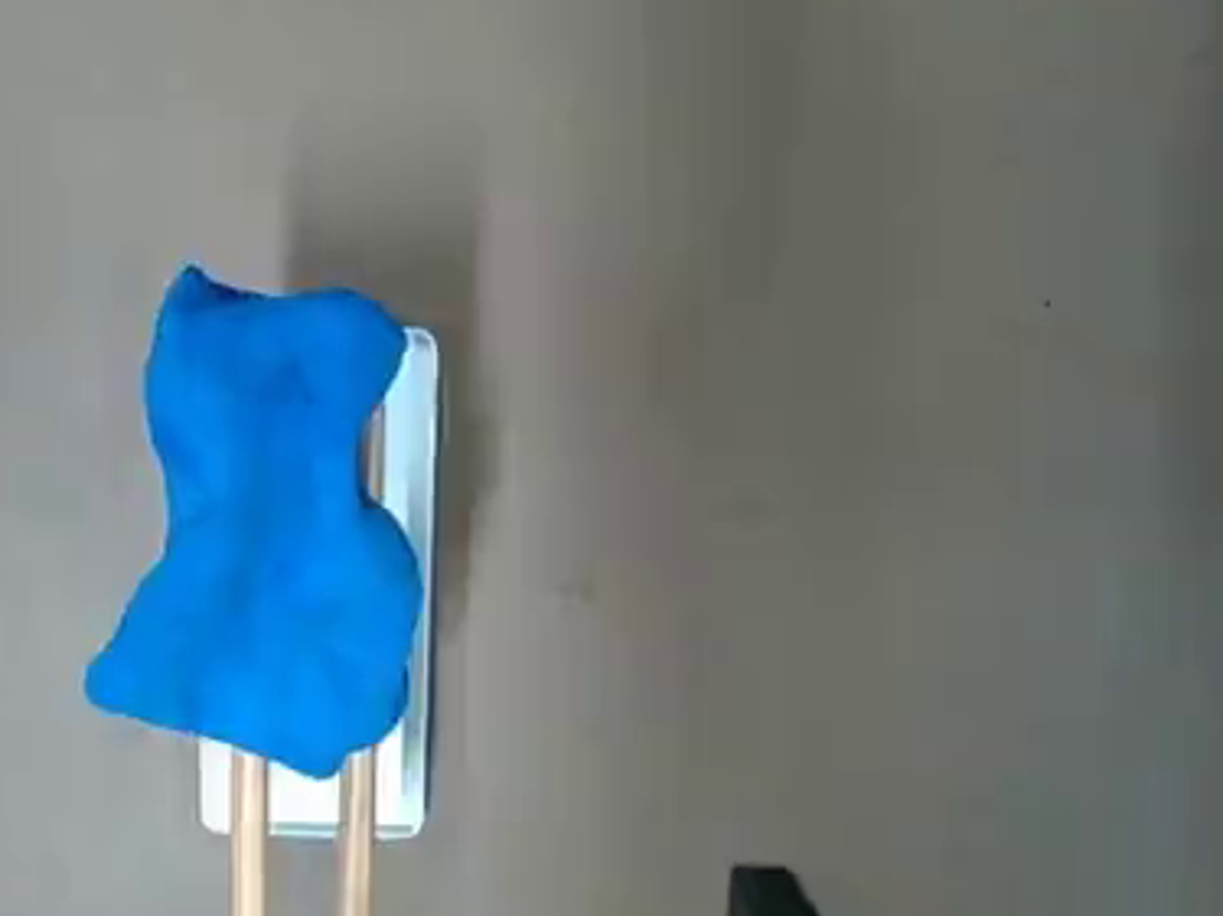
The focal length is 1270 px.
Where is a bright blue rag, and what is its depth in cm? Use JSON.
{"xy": [269, 627], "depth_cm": 42.2}
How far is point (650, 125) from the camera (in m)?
0.574
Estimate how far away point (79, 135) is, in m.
0.574
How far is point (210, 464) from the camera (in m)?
0.419
